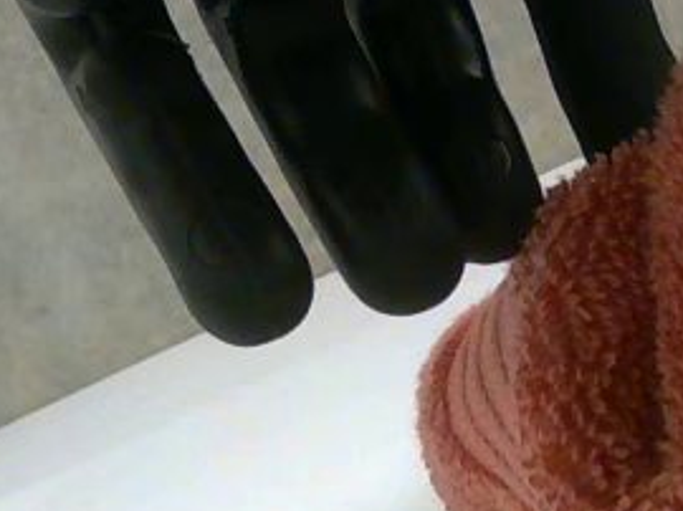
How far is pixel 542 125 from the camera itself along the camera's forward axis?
0.657m

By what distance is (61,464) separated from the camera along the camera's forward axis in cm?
52.6

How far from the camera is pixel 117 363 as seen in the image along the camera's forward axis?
670 millimetres

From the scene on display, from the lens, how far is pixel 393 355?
0.446 meters

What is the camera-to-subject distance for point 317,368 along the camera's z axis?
0.477 metres

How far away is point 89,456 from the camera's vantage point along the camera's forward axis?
516 millimetres

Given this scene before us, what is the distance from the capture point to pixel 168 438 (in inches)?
19.00

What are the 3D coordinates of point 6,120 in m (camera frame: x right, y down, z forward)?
(-0.195, -0.079, 0.638)

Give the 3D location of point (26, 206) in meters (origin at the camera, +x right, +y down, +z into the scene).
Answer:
(-0.188, -0.029, 0.649)

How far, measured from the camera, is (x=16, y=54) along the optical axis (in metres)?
0.630

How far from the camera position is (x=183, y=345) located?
2.165 ft

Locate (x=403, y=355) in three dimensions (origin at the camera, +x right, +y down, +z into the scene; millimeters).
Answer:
(28, 45, 441)
